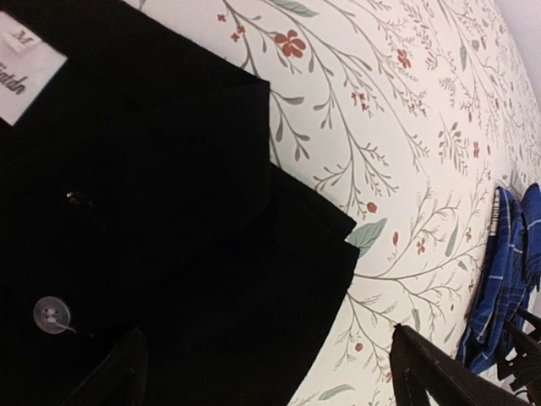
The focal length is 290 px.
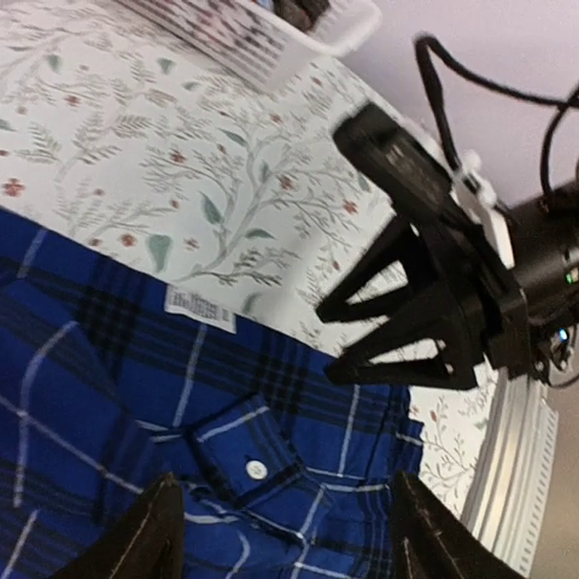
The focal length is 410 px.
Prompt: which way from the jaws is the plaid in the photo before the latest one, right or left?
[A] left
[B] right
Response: B

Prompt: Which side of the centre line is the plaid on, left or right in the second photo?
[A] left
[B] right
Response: A

